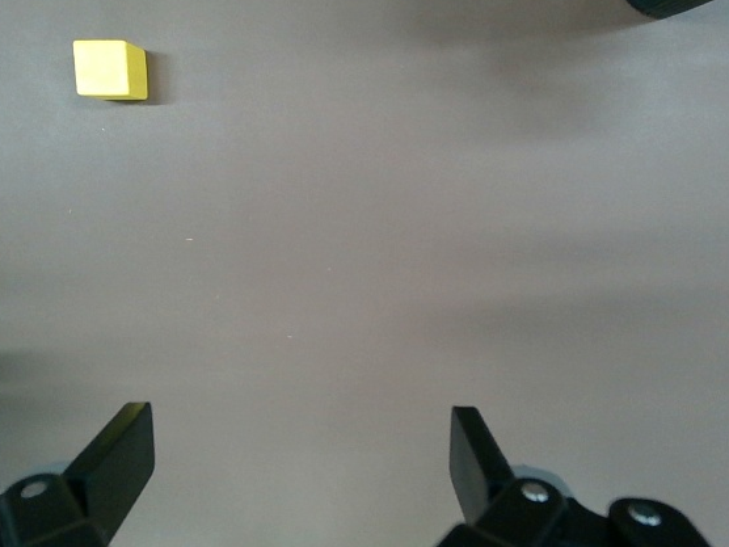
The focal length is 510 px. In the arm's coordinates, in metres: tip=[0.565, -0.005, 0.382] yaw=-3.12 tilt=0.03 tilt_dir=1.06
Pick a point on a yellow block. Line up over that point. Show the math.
Yellow block: pixel (110, 67)
Where the gripper would land: (332, 239)
Offset right in the image ~ -0.201 m
Offset up in the image ~ 0.171 m
Image right, in the arm's axes = (cos(yaw), sin(yaw)) = (cos(-3.12), sin(-3.12)) = (-1.000, -0.022)
Image up, in the arm's axes = (-sin(yaw), cos(yaw)) = (0.022, -1.000)
Move = offset right * image right + offset up * image up = -0.201 * (-1.000, -0.022) + 0.171 * (0.022, -1.000) = (0.205, -0.167) m
Target = tip + move = (0.565, -0.005) + (0.205, -0.167) = (0.770, -0.172) m
Length of the move = sqrt(0.205**2 + (-0.167)**2) = 0.264 m
Lined up already (within 0.02 m)? 0.264 >= 0.02, so no
